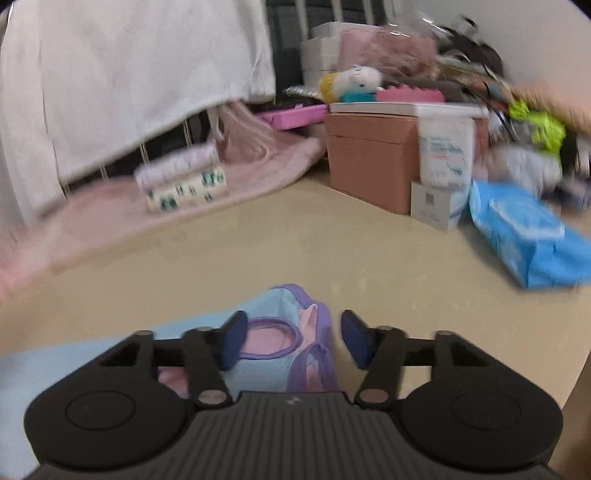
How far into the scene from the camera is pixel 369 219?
0.354m

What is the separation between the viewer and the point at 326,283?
253 mm

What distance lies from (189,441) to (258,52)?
78.0cm

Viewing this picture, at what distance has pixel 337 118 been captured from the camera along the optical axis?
0.396 m

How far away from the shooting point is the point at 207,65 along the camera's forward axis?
54.0cm

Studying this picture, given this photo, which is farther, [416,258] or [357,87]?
[357,87]

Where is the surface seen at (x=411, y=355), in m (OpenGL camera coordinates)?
(0.038, -0.034, -0.080)

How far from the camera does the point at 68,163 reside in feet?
1.694

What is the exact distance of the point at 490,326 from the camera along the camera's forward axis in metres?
0.170

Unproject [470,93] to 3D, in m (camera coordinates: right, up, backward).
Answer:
(0.290, 0.258, -0.332)

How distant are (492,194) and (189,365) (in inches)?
14.43

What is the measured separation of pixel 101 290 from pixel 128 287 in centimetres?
5.0

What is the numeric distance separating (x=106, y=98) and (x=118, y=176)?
9.30 inches

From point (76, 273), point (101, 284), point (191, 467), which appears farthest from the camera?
point (76, 273)

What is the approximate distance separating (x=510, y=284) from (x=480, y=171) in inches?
7.58

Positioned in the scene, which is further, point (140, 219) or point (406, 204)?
point (140, 219)

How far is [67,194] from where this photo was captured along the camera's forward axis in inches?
21.60

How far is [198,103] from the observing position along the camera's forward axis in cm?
56.1

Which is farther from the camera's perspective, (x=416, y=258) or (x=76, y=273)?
(x=76, y=273)

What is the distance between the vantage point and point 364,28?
0.505m

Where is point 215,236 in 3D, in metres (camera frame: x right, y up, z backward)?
(-0.111, 0.019, -0.374)

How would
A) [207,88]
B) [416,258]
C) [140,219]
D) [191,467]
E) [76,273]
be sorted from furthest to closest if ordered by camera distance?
[207,88]
[140,219]
[76,273]
[416,258]
[191,467]

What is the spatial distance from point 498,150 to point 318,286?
0.358 meters
